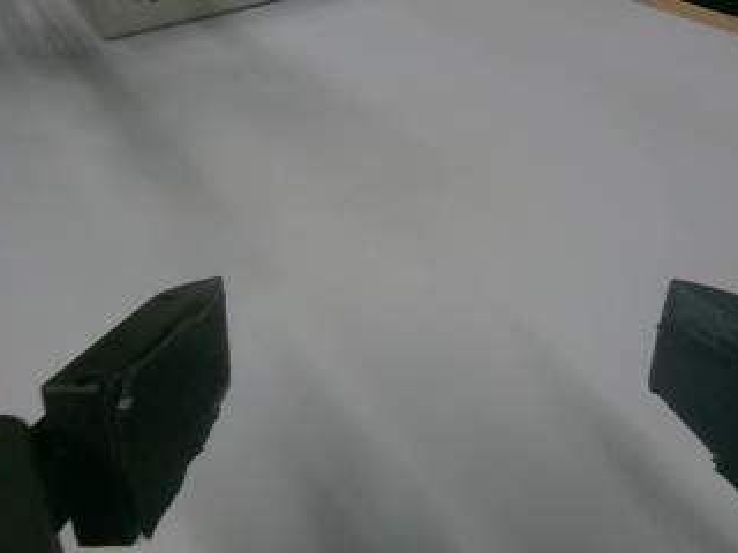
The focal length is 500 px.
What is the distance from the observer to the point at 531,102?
0.988 feet

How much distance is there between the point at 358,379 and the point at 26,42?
0.39 metres

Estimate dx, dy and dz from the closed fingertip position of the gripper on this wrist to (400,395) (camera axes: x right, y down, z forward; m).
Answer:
(-0.003, 0.035, 0.061)

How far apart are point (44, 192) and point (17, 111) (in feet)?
0.31

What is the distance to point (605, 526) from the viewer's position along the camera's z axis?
5.56 inches

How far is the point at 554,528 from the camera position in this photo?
14.1 centimetres

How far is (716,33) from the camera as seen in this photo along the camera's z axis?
0.36 metres

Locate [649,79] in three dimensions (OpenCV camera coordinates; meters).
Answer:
(0.182, -0.128, 0.316)

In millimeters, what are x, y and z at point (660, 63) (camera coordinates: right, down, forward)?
(199, -146, 332)

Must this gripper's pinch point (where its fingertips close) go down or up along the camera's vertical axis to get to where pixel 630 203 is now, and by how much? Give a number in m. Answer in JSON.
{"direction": "up", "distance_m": 0.041}

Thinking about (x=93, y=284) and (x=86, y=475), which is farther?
(x=93, y=284)

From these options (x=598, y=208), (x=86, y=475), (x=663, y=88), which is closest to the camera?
(x=86, y=475)

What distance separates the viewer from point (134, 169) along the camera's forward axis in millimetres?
268

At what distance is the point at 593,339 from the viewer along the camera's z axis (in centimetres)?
18.4

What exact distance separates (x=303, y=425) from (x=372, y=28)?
32.0 cm

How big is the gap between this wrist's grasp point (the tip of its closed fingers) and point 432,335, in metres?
0.08

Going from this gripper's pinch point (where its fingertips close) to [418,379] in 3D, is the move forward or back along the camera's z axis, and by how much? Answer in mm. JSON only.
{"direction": "forward", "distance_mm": 65}

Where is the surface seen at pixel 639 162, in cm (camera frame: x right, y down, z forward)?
(14.3, -6.0, 25.7)

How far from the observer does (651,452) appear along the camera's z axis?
0.15 m

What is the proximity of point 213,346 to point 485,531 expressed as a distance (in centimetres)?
10.4

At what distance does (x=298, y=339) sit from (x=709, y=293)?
0.455 ft

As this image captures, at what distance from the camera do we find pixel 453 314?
0.640 ft

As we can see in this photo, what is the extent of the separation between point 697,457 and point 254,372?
14.9cm

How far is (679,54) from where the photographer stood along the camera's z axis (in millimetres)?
340

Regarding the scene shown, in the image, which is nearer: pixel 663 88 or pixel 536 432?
pixel 536 432

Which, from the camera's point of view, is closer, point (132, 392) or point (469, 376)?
point (132, 392)

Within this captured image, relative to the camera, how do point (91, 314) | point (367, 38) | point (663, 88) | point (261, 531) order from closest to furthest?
point (261, 531) → point (91, 314) → point (663, 88) → point (367, 38)
